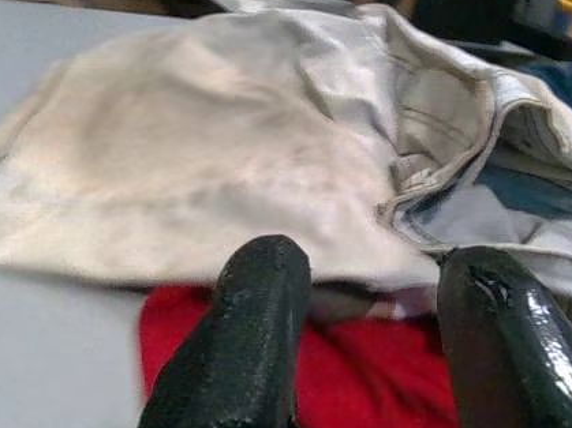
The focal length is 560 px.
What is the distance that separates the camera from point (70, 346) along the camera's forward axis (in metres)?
0.234

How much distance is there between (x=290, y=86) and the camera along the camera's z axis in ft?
1.308

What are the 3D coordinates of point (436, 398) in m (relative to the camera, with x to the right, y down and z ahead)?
(0.063, 0.078, 0.229)

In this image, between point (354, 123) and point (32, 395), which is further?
point (354, 123)

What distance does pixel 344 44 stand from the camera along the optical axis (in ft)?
1.462

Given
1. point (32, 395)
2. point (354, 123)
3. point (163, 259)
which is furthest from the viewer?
point (354, 123)

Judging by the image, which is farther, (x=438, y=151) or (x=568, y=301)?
(x=438, y=151)

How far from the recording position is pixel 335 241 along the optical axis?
26.7 centimetres

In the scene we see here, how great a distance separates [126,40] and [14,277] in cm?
23.5

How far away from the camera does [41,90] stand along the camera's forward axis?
1.350 ft

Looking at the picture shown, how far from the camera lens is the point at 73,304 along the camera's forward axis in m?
0.256

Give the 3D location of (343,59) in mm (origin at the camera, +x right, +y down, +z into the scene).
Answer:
(45, -121, 435)

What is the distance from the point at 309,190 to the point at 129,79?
18.1 centimetres

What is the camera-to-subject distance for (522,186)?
1.175 ft

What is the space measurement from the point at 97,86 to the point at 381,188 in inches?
8.78

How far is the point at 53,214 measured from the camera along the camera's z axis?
0.312m

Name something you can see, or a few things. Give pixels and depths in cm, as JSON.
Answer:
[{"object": "cream-white garment", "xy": [184, 154], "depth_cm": 34.9}, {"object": "red garment", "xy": [365, 379], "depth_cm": 23.8}]

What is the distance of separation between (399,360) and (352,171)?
4.48 inches
